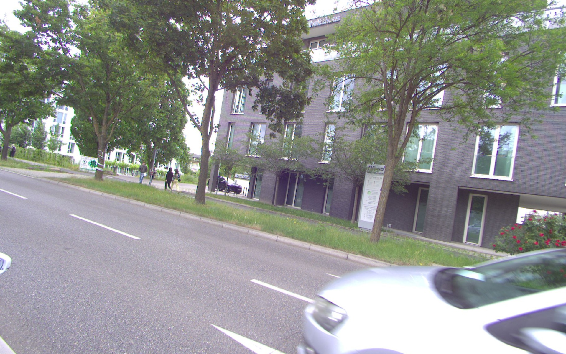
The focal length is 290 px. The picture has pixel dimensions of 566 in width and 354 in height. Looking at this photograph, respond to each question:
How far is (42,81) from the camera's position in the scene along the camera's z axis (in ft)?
53.3

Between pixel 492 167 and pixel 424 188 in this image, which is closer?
pixel 492 167

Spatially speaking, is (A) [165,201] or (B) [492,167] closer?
(A) [165,201]

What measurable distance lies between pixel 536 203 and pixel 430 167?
7.94 meters

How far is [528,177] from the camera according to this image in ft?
44.5

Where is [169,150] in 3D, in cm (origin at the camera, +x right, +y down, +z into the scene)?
(-1390, -396, 3517)

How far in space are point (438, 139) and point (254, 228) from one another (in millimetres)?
12315

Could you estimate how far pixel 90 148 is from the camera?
1183 inches

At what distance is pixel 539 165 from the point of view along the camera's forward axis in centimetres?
1336

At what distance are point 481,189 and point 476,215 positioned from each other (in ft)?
5.20

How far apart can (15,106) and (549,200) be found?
41222 mm

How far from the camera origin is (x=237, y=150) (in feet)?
67.9

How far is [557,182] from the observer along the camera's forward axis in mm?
12966

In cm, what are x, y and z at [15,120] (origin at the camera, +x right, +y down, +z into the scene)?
(-2326, -539, 2518)

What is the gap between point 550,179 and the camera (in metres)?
13.1

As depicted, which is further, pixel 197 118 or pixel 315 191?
pixel 315 191

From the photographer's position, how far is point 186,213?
9849 millimetres

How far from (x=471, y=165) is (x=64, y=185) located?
67.2 feet

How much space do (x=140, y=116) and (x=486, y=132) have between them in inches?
746

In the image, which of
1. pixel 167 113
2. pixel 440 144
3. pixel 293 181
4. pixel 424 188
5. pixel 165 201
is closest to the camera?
pixel 165 201

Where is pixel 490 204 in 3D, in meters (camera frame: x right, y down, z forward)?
(10.94, 1.00, 15.43)

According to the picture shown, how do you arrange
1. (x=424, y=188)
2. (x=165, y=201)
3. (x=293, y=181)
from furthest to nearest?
(x=293, y=181) > (x=424, y=188) > (x=165, y=201)

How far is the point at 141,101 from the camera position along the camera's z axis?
1648cm
